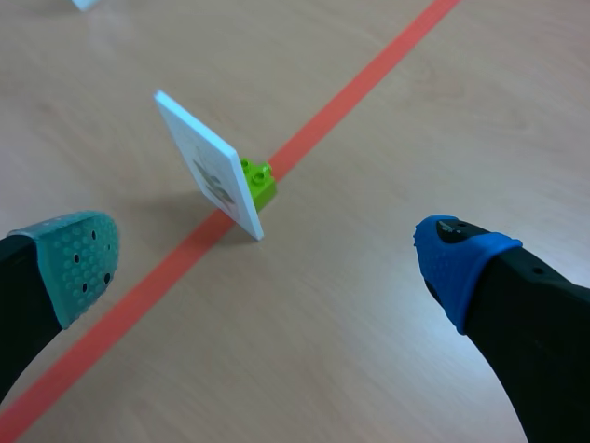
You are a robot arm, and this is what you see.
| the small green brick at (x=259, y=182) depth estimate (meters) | 0.260 |
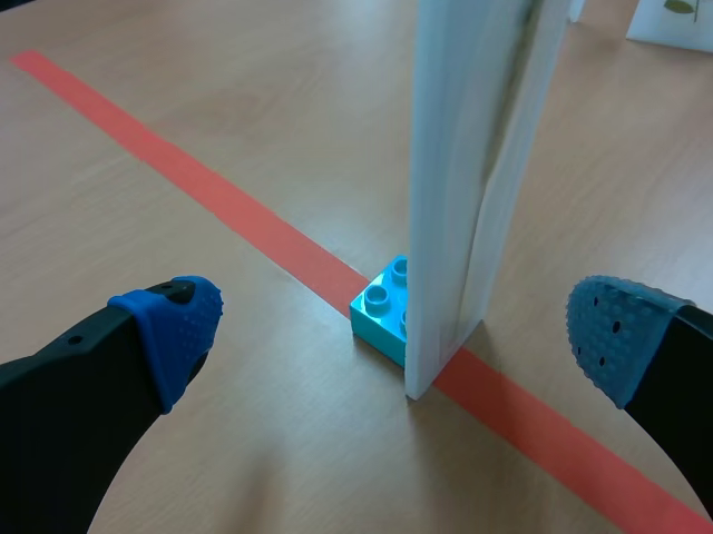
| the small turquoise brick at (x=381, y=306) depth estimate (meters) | 0.156 |
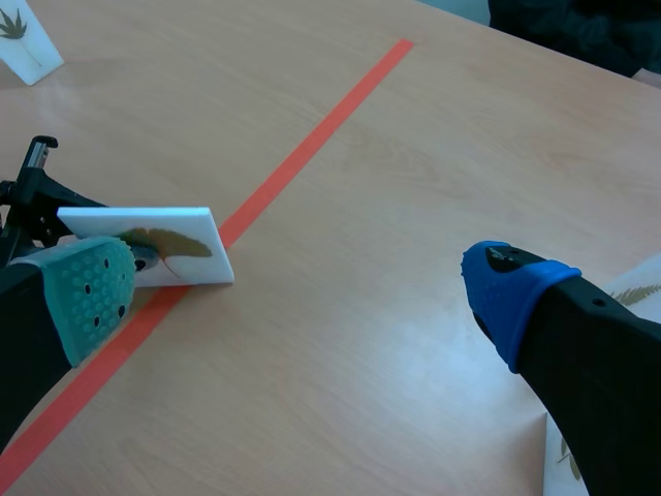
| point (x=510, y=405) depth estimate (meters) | 0.298 |
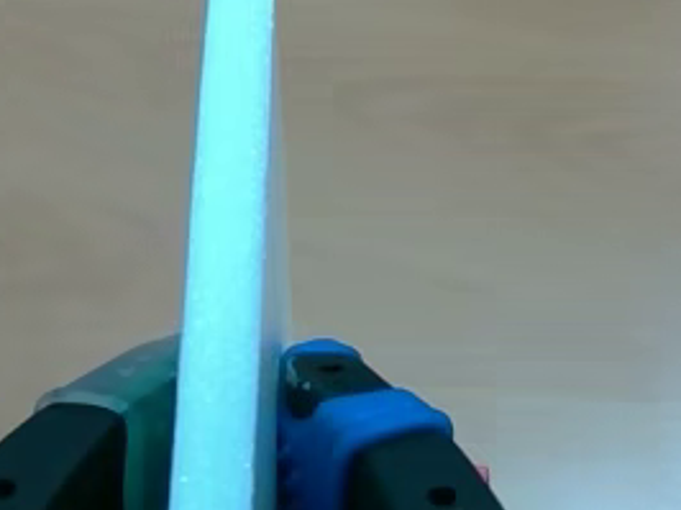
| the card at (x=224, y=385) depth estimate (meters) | 0.093 |
